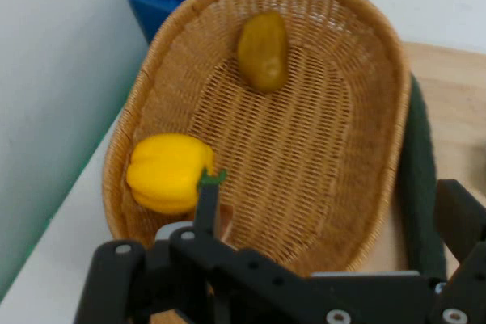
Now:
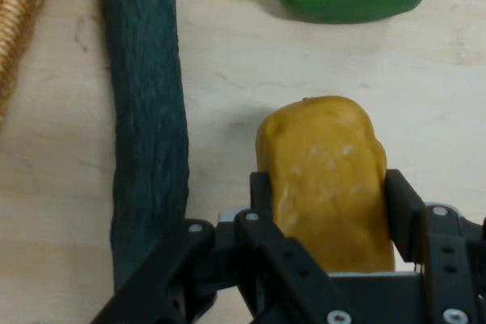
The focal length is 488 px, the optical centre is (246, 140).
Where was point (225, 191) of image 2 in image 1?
hidden
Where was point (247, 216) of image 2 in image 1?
on the gripper
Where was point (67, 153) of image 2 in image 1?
[374, 264]
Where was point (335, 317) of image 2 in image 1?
on the gripper
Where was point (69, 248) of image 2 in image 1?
hidden
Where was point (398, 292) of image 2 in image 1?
on the gripper
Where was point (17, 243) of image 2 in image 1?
hidden
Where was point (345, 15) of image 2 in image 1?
out of view
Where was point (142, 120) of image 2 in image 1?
[427, 255]
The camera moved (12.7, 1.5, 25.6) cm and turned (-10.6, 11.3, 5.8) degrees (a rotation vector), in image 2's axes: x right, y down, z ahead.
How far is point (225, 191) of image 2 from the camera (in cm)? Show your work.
In image 1: hidden, so can't triangulate
Depth ≈ 26.1 cm
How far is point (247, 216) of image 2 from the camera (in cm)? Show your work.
In image 1: it moves with the camera, so can't triangulate
Depth ≈ 14.5 cm
